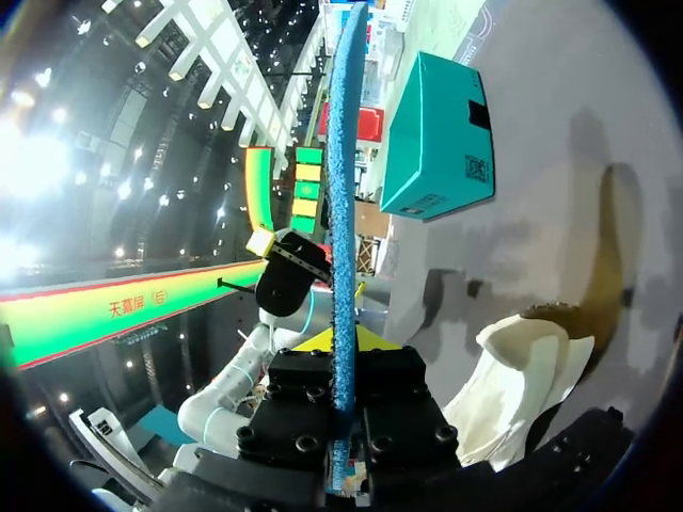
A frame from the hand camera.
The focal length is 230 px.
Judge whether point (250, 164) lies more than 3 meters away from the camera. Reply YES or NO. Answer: YES
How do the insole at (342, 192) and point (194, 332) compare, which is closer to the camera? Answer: the insole at (342, 192)
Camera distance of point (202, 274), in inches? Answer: 229.4 inches
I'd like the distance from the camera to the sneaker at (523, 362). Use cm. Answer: 11.0 centimeters
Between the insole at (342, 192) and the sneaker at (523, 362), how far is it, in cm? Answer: 16.9 centimeters
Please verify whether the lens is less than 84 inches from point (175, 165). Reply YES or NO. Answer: NO
